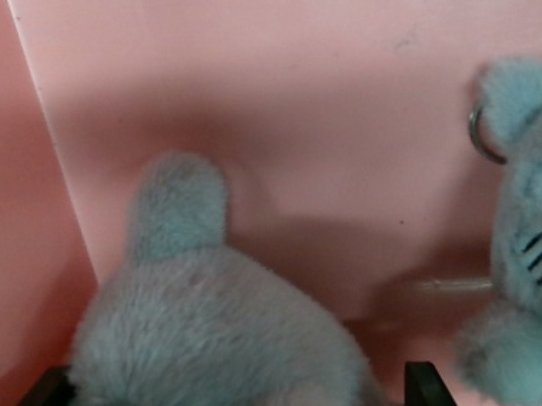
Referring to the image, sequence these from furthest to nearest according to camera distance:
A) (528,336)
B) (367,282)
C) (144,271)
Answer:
(367,282), (144,271), (528,336)

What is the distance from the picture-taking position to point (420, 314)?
18.1cm

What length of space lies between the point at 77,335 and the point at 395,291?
0.097m

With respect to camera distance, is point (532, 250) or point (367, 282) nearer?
point (532, 250)

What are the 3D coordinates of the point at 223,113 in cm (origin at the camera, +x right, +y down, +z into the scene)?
(-1.4, -2.7, 16.6)

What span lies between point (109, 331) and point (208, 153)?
0.061m

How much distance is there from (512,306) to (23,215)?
13.4 centimetres

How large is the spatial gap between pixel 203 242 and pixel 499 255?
0.078m

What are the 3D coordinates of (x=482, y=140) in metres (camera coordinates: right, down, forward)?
(0.061, -0.018, 0.158)

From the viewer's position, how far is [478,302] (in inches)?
6.95

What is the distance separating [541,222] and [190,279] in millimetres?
84

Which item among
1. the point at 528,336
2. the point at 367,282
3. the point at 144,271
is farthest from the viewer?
the point at 367,282

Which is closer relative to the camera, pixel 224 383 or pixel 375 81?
pixel 224 383

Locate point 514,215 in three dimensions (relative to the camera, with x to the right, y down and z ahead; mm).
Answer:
(59, 3, 133)

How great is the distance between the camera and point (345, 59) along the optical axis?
156 mm

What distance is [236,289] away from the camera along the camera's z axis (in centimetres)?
14.0

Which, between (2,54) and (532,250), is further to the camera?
(2,54)

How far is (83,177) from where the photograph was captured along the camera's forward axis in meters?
0.180

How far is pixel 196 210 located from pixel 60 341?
0.062m

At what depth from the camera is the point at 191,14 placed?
157 mm

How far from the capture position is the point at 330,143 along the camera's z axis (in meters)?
0.165

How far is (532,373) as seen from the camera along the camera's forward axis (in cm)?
12.0

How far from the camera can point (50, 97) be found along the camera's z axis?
172 millimetres
